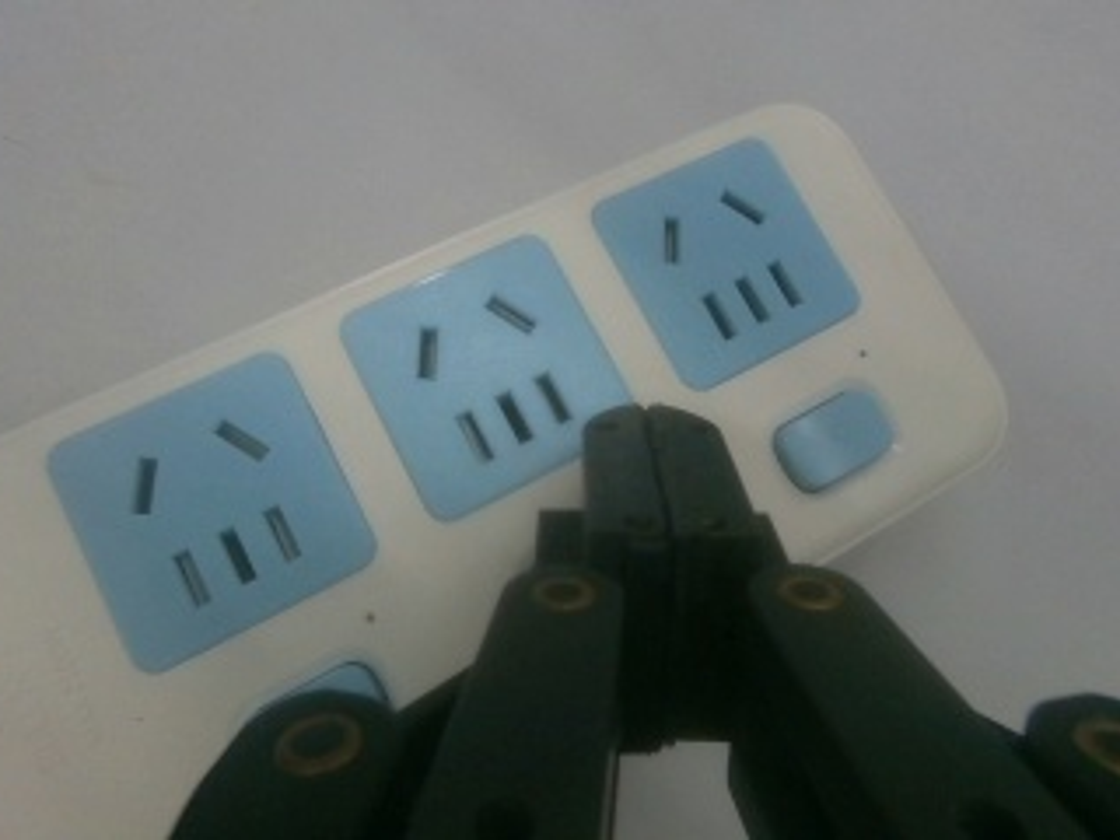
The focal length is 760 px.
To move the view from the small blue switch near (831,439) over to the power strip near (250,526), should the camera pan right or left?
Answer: Left
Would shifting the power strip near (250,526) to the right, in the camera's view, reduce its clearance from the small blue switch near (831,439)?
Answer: Yes
